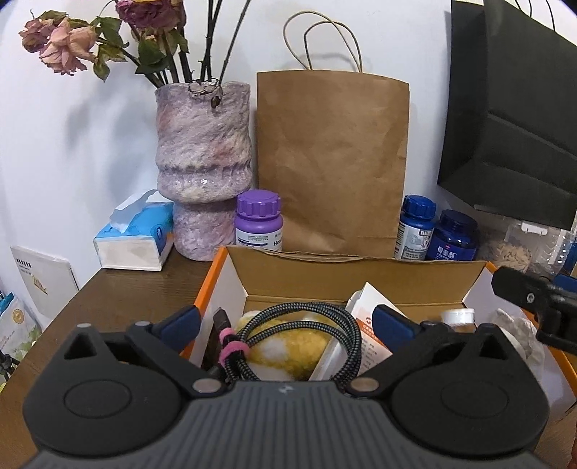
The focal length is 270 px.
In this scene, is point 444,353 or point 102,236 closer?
point 444,353

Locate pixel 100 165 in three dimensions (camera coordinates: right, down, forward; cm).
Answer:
(-38.8, -15.6, 44.6)

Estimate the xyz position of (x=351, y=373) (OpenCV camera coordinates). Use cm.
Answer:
(3.8, 7.9, 14.3)

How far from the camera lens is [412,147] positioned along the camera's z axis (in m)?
0.38

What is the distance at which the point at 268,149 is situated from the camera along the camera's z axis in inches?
13.98

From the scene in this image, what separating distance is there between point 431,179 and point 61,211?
0.83 m

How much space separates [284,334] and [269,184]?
23.8cm

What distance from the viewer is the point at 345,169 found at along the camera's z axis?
331mm

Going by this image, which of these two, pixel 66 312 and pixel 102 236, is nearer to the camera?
pixel 66 312

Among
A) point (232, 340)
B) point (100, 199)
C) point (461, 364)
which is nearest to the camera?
point (461, 364)

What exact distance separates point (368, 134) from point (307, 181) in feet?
0.34

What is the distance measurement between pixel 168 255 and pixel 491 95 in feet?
1.67

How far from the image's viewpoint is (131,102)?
384 mm

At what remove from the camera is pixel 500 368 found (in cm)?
5.2

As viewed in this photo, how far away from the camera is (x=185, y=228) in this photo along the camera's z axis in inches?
14.05

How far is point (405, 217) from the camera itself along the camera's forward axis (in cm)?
38.0

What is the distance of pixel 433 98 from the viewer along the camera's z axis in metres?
0.34

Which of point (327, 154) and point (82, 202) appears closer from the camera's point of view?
point (327, 154)

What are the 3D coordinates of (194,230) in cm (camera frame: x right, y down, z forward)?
(-12.6, -1.4, 35.4)

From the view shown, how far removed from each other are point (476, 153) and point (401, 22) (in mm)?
232

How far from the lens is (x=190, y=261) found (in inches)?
14.81

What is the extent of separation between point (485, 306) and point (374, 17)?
43.5 centimetres

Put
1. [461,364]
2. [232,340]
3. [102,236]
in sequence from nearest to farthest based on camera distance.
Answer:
1. [461,364]
2. [232,340]
3. [102,236]
